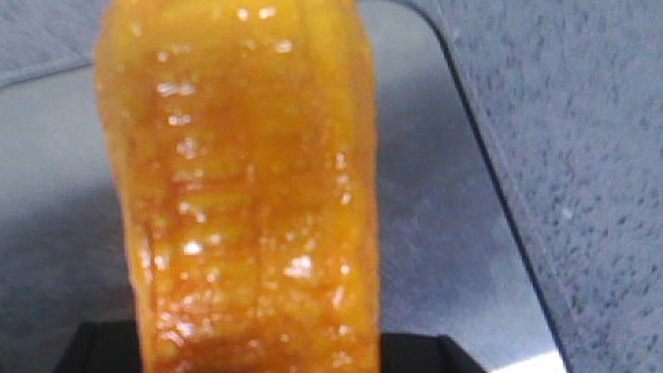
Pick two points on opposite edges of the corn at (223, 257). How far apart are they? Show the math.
Real span ≈ 3.5 cm
Edge pixels: (127, 259), (376, 254)
Apparent span = √((376 - 127)² + (259 - 254)²) = 249 px
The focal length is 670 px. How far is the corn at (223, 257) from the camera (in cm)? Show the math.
Depth = focal length × real span / apparent span = 670 × 3.5 / 249 = 9.4 cm
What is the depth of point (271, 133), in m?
0.09
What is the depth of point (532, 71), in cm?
22.5
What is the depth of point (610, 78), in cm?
22.7
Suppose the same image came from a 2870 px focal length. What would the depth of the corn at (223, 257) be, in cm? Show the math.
Depth = focal length × real span / apparent span = 2870 × 3.5 / 249 = 40.3 cm
